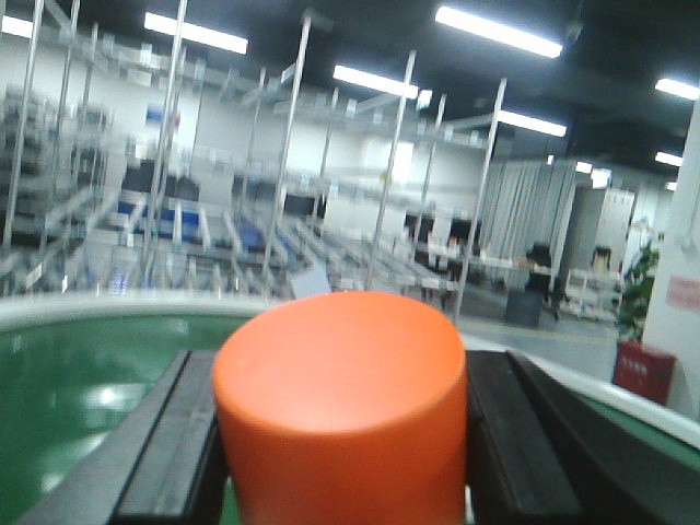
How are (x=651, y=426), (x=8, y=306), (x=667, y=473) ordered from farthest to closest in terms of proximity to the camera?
(x=651, y=426)
(x=8, y=306)
(x=667, y=473)

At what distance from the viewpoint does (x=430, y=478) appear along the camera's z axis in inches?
3.53

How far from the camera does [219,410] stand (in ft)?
0.304

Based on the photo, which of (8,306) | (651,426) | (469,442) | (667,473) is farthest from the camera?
(651,426)

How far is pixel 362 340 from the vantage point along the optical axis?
102mm

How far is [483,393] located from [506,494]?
22 mm

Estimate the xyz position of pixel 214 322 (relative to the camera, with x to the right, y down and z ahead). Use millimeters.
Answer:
(-374, 214, 1497)

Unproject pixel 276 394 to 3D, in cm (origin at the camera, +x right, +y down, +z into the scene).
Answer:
(-1.2, 2.5, 8.9)

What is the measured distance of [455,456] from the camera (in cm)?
9.4

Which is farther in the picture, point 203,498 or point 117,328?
point 117,328

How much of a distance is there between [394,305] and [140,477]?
5.9cm

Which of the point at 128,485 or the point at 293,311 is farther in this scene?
the point at 293,311

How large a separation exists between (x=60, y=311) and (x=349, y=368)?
137.1 centimetres

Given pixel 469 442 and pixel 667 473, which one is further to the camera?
pixel 469 442

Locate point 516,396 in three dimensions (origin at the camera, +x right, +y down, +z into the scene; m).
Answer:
(0.030, 0.027, 0.098)

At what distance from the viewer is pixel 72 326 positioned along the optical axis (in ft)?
4.086

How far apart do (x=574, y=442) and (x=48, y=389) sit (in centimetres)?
100.4

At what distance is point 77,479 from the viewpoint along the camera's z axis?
0.257 feet

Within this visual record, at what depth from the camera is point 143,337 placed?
4.141 feet

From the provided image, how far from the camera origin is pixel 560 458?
0.083 meters

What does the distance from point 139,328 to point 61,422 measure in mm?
524

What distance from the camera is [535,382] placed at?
9.9cm

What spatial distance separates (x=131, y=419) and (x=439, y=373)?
5.3 centimetres
